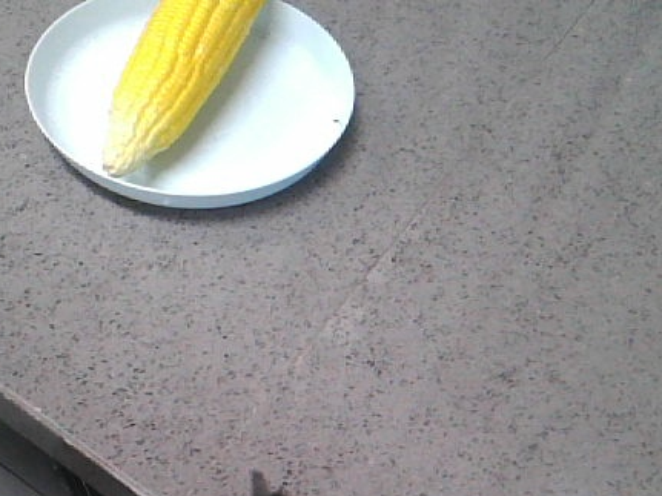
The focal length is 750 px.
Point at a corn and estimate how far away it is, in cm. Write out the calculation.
Position in the image: (172, 74)
Opposite edges: (130, 54), (208, 97)
Size in pixels = √((208 − 130)² + (97 − 54)²) = 89 px
Actual size ≈ 4.5 cm
Depth = focal length × actual size / size in pixels = 750 × 4.5 / 89 = 37.9 cm
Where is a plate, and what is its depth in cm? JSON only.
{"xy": [277, 129], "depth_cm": 43.4}
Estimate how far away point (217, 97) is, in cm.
44.5
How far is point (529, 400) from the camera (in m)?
0.352
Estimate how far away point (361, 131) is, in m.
0.444
